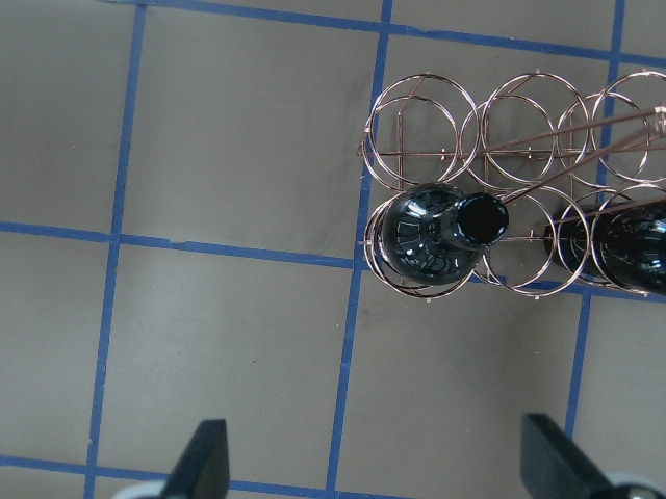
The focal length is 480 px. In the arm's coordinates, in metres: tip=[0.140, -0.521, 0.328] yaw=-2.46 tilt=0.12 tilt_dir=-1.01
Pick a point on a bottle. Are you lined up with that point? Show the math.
Bottle: pixel (442, 228)
Going straight down, the gripper lands at: (344, 315)
Offset right in the image ~ 0.047 m
Offset up in the image ~ 0.072 m
Image right, in the arm's axes = (cos(yaw), sin(yaw)) = (cos(-2.46), sin(-2.46)) = (-0.777, -0.630)
Image up, in the arm's axes = (-sin(yaw), cos(yaw)) = (0.630, -0.777)
Move = offset right * image right + offset up * image up = 0.047 * (-0.777, -0.630) + 0.072 * (0.630, -0.777) = (0.009, -0.086) m
New position = tip + move = (0.140, -0.521) + (0.009, -0.086) = (0.149, -0.607) m
Distance to move = sqrt(0.009**2 + (-0.086)**2) = 0.086 m
Lined up (within 0.02 m)? 0.086 >= 0.02, so no
